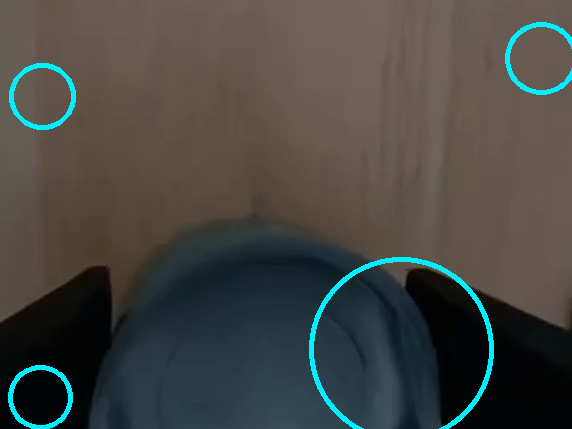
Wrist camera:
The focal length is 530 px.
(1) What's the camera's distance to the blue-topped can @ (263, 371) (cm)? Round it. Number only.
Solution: 10
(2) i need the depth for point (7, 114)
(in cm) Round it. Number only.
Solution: 10
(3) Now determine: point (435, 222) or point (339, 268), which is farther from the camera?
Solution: point (435, 222)
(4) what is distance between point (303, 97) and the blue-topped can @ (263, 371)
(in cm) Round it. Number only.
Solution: 6
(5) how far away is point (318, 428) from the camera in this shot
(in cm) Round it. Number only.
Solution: 11
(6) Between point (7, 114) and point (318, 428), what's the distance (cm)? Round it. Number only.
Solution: 9
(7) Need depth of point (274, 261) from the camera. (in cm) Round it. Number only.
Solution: 10
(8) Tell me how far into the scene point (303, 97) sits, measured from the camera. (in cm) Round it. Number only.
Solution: 12
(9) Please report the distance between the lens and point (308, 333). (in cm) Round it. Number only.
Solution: 10
